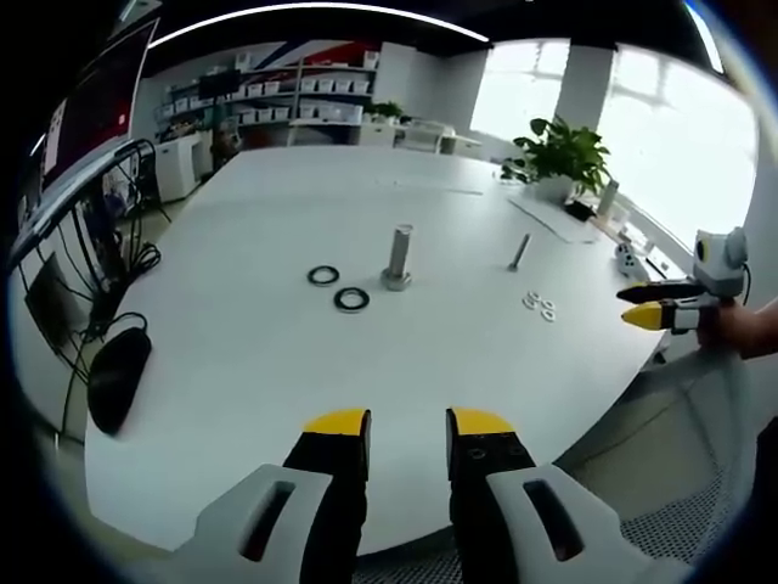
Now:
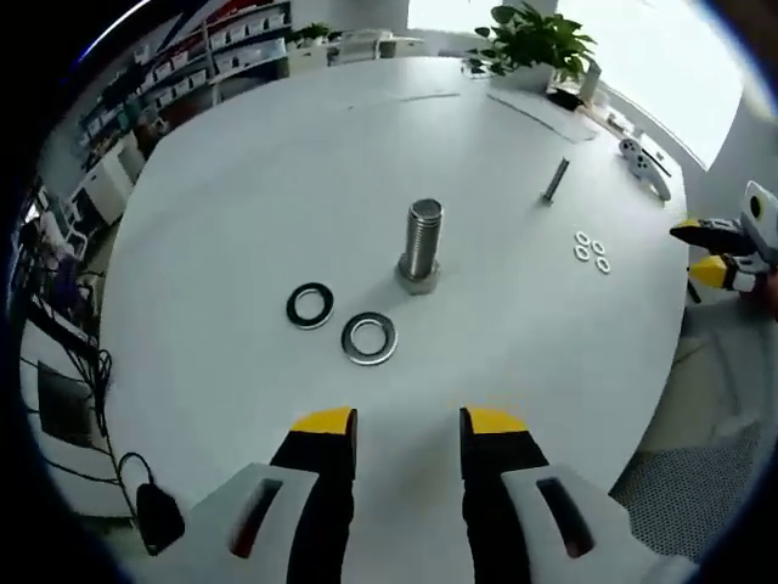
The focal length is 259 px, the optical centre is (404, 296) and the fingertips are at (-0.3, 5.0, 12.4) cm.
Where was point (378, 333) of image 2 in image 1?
[358, 299]
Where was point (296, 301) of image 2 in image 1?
[315, 272]
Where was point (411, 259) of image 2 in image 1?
[391, 263]
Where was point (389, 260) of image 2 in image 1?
[381, 267]
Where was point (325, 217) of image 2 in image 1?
[350, 239]
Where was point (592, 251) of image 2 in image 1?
[541, 304]
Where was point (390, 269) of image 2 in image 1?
[380, 271]
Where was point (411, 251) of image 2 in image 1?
[392, 258]
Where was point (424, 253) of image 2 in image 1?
[399, 258]
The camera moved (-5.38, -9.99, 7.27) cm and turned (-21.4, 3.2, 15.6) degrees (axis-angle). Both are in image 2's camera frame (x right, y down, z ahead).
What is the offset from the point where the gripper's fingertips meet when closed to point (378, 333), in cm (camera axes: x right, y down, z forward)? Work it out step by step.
Same point in image 1: (358, 299)
Lens distortion: small
With the camera's turn undone = (358, 299) rotated by (21.4, -3.2, -15.6) degrees = (329, 214)
Shift in y = 214 − 333 = -119 px
Pixels from centre = 214 − 296 = -82 px
Depth = (focal length × move down − pixels from centre × move ahead) / shift = (259 × (-9.99) − (-82) × 7.27) / (-119) = (-2587.41 − (-596.14)) / (-119) = -1991.27 / (-119) = 16.7 cm
Right of the camera = (x − centre x) × depth / focal length = (378 − 404) × 16.7 / 259 = -1.7 cm
Down from the camera = (y − centre y) × depth / focal length = (333 − 296) × 16.7 / 259 = 2.4 cm
From the fingertips = (right, down, depth) − fingertips = (-1.7, 2.4, 16.7) − (-0.3, 5.0, 12.4) = (-1.4, -2.6, 4.3) cm
If I closed now, would that point be between the fingertips? no
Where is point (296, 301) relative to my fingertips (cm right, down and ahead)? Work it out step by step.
Same point in image 1: (315, 272)
Lens distortion: small
With the camera's turn undone = (315, 272) rotated by (21.4, -3.2, -15.6) degrees = (271, 197)
Shift in y = 197 − 301 = -104 px
Pixels from centre = 197 − 296 = -99 px
Depth = (focal length × move down − pixels from centre × move ahead) / shift = (259 × (-9.99) − (-99) × 7.27) / (-104) = (-2587.41 − (-719.73)) / (-104) = -1867.68 / (-104) = 18.0 cm
Right of the camera ≈ -8.1 cm
Down from the camera ≈ 0.4 cm
From the fingertips = (right, down, depth) − fingertips = (-8.1, 0.4, 18.0) − (-0.3, 5.0, 12.4) = (-7.8, -4.6, 5.6) cm
If I closed now, would that point be between the fingertips? no
